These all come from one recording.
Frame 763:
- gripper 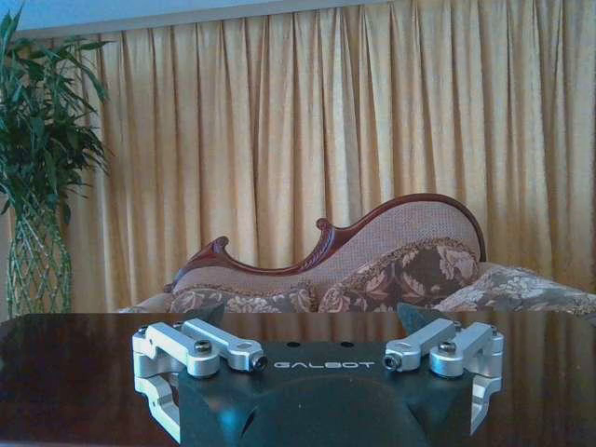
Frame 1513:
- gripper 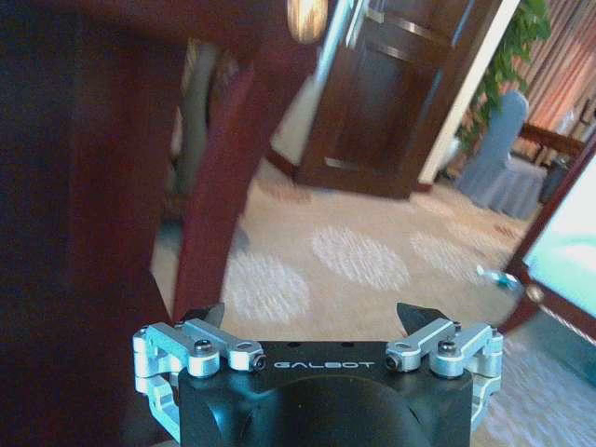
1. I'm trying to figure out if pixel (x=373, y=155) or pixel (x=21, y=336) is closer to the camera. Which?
Pixel (x=21, y=336).
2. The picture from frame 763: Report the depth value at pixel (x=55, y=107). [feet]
~6.5ft.
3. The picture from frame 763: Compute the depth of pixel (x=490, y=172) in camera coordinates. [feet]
~7.7ft.
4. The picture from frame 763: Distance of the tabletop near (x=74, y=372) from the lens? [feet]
~1.7ft.
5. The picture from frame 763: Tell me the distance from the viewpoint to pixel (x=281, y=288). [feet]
~6.0ft.
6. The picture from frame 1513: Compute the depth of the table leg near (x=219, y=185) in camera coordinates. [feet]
~1.5ft.
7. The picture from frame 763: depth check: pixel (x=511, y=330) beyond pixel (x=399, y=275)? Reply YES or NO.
NO.
